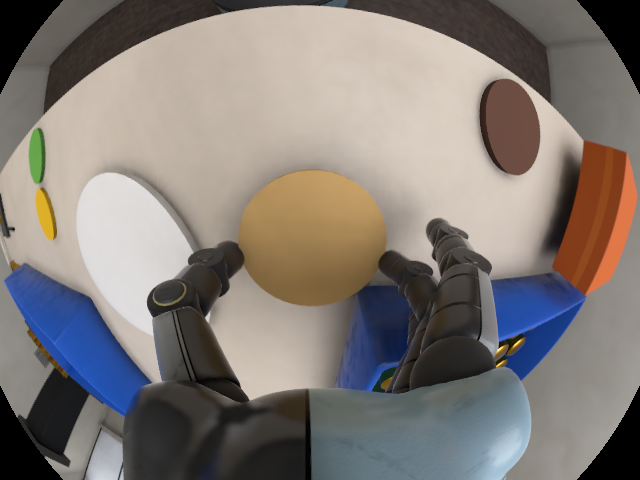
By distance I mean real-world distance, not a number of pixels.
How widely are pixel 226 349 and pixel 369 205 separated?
289 millimetres

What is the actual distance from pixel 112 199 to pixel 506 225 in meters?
0.466

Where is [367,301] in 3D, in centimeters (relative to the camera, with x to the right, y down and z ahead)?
(4.6, 5.9, 19.4)

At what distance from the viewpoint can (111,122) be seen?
0.414ft

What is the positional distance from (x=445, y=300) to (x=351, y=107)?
0.503ft

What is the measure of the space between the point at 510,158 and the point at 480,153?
4.2cm

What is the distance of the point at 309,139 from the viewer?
157mm

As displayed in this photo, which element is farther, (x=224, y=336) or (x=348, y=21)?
(x=224, y=336)

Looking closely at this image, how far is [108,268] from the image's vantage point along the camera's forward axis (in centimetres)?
18.8

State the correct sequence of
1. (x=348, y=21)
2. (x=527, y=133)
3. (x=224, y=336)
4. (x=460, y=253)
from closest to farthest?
(x=460, y=253)
(x=348, y=21)
(x=527, y=133)
(x=224, y=336)

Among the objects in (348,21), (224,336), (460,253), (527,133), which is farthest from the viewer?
(224,336)

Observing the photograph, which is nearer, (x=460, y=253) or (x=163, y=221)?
(x=460, y=253)

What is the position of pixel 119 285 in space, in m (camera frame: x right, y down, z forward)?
(-0.285, 0.065, 0.200)

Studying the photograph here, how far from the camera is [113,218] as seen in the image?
15.9cm

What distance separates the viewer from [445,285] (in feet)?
0.236

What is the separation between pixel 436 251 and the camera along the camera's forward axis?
11.6 cm

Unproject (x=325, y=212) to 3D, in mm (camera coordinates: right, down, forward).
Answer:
(4, -18, 142)

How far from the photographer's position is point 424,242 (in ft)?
0.656

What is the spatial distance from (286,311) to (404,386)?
0.616 feet

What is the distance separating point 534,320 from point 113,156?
1.713ft

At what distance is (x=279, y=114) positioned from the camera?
14.7cm

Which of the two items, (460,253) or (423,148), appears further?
(423,148)

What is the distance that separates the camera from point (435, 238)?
13.0cm
